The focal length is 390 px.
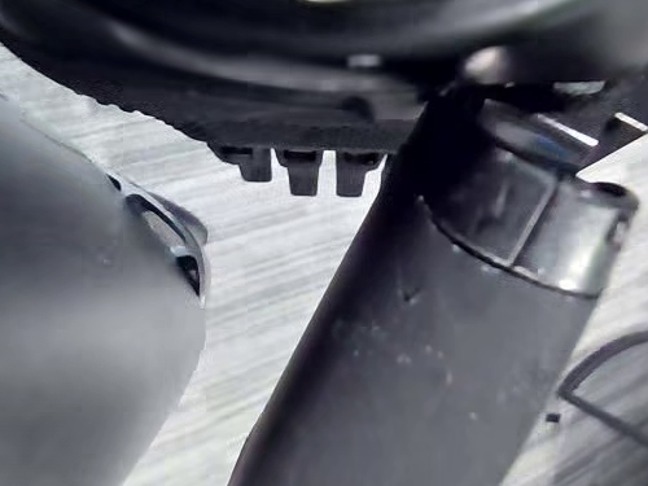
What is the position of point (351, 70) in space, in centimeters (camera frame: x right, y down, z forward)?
(0.4, -2.3, 5.2)

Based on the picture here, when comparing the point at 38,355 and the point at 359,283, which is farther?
the point at 38,355

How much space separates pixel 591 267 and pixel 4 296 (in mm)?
175

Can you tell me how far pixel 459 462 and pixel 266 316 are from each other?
627 millimetres

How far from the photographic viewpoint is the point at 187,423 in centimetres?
66.5

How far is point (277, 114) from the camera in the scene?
64mm

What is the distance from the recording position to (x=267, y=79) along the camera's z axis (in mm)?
54

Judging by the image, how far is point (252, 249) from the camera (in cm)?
64.1

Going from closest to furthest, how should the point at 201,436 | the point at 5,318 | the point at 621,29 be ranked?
the point at 621,29, the point at 5,318, the point at 201,436

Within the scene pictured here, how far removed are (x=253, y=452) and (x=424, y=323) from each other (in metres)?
0.044

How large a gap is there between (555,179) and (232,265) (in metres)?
0.608

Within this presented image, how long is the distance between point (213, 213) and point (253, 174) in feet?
1.687

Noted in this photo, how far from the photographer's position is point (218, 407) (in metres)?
0.679

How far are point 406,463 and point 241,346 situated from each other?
0.638 m

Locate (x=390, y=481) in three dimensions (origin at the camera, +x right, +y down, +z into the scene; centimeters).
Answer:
(1.1, 4.0, 6.5)

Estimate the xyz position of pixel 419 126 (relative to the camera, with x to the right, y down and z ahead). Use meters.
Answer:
(0.016, -0.020, 0.065)

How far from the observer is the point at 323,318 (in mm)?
74

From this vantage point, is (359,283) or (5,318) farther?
(5,318)

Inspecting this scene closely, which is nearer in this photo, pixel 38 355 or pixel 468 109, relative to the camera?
pixel 468 109

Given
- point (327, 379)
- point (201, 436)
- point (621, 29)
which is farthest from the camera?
point (201, 436)

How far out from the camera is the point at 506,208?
5.9 centimetres

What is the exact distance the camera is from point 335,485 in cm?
6.6

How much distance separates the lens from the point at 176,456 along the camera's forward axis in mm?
674
